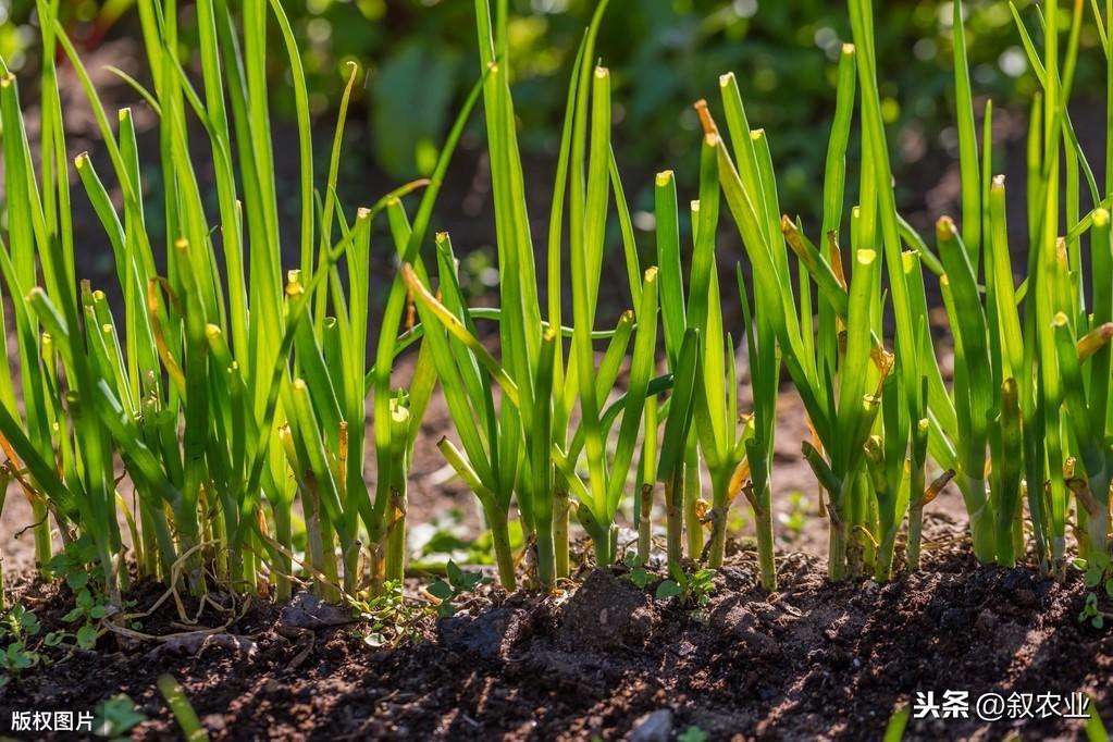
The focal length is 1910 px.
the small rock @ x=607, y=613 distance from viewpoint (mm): 1054
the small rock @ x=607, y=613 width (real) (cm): 4.8
